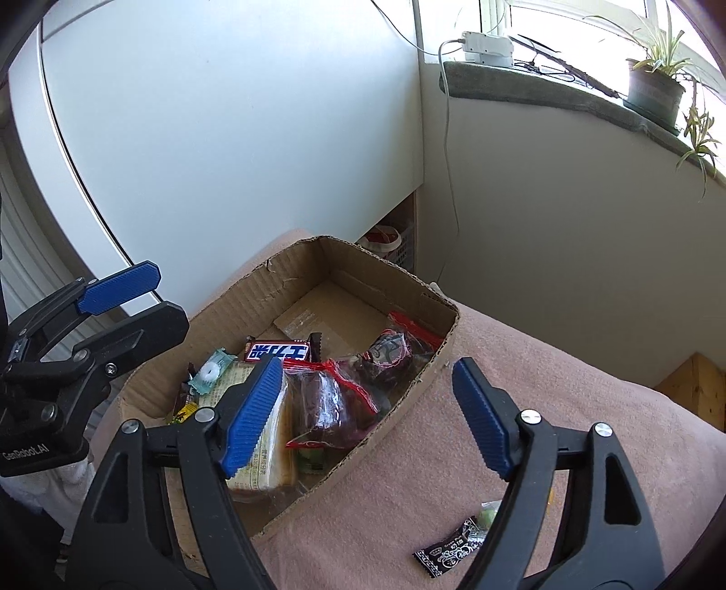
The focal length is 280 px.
From the viewpoint of this photo, the surface at (505, 359) is 21.7 cm away.
Of the surface at (454, 509) and the pink blanket at (567, 386), the camera is closer to the surface at (454, 509).
In camera coordinates, the box at (447, 338) has a depth of 16.9 cm.
The distance separating the pink blanket at (567, 386) and the box at (447, 338) is roughly 13.9 cm.
Measured point to point, the surface at (127, 278) and the surface at (435, 124) are 62.6 cm apart.
As for the surface at (127, 278) and the surface at (216, 190), the farther away is the surface at (216, 190).
Of the pair the surface at (435, 124) and the surface at (301, 485), the one farther out is the surface at (435, 124).
